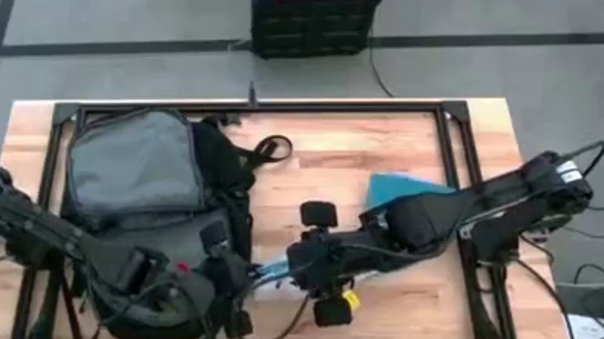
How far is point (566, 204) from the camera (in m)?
0.643
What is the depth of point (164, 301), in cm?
67.3
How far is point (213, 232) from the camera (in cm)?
79.3
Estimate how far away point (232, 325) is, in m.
0.756
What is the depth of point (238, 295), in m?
0.772
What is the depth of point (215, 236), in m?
0.790
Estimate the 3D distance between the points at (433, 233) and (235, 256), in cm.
28.7
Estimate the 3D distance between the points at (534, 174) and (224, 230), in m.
0.449
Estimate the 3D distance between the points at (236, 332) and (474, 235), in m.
0.493
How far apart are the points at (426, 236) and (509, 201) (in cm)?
12.0
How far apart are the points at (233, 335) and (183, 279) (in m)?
0.155
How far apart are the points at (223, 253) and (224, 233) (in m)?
0.072
